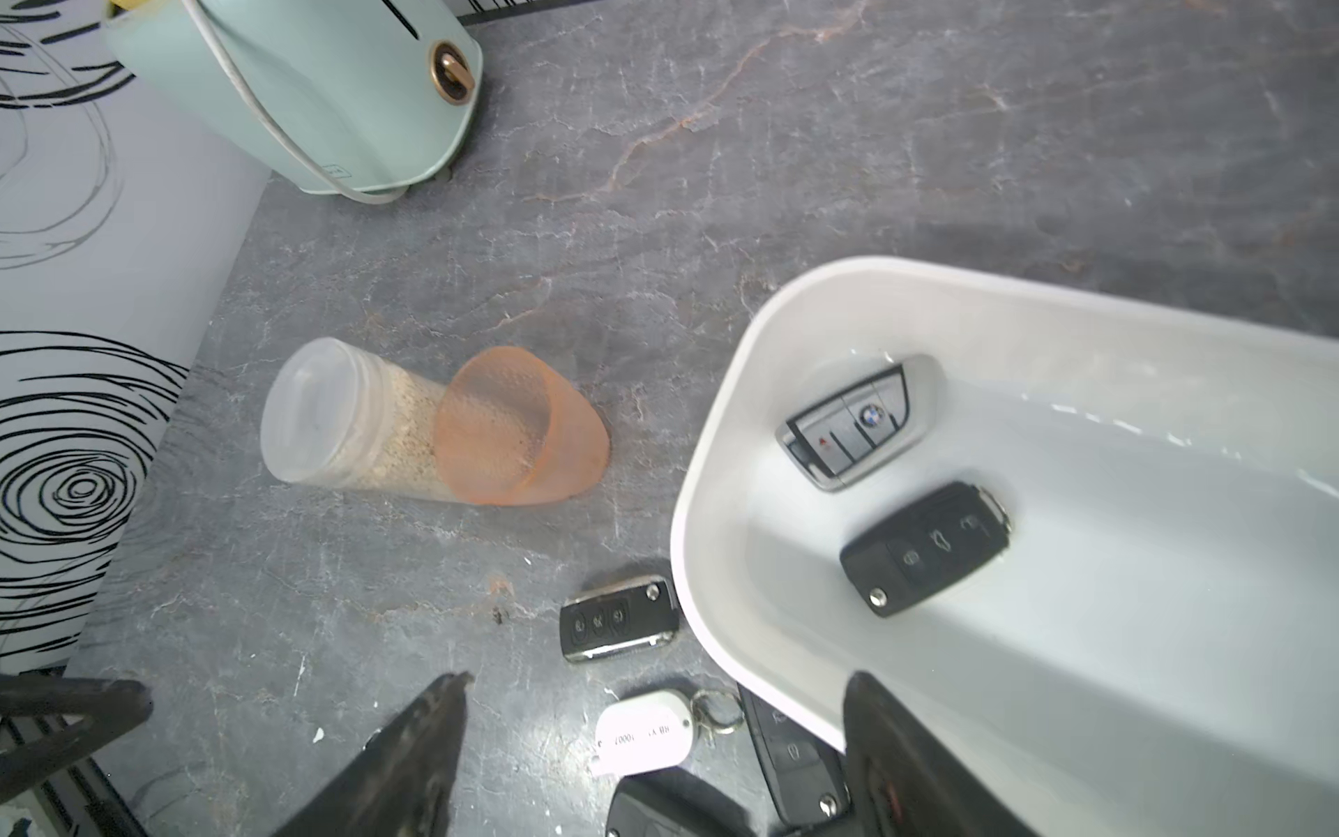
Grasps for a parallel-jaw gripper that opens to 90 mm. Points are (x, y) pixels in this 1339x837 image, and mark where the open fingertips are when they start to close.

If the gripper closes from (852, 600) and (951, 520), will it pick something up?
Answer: No

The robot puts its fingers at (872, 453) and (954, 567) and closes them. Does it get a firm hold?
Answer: No

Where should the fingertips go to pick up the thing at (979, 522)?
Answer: [[884, 488], [969, 609]]

